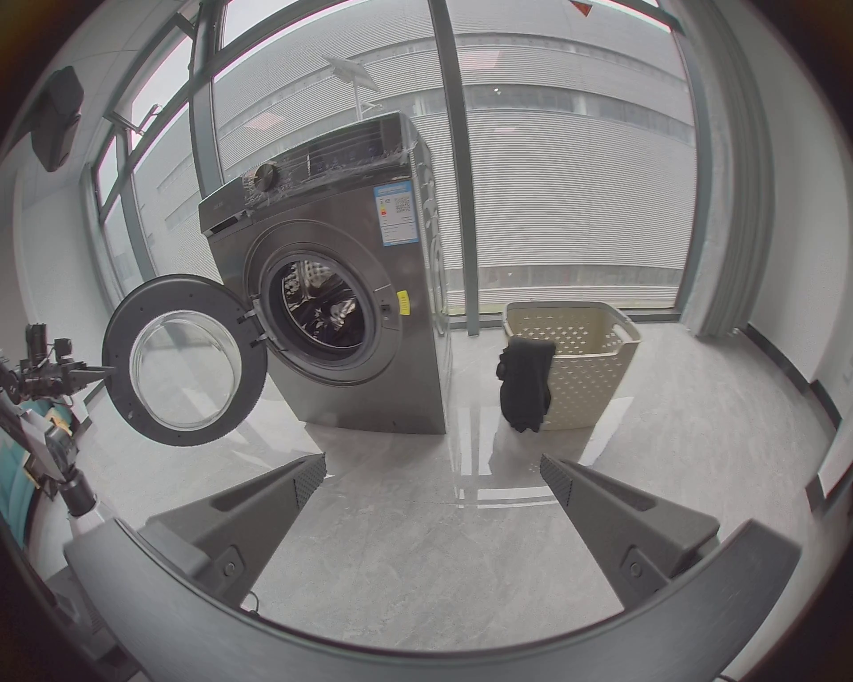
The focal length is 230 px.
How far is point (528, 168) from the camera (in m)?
0.860
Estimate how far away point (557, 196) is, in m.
0.910
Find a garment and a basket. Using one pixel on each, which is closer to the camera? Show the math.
Garment: at (525, 361), depth: about 50.4 cm
Basket: at (596, 342), depth: about 68.9 cm
Comparison: 50.4 < 68.9
Closer: garment
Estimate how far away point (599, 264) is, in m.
1.072
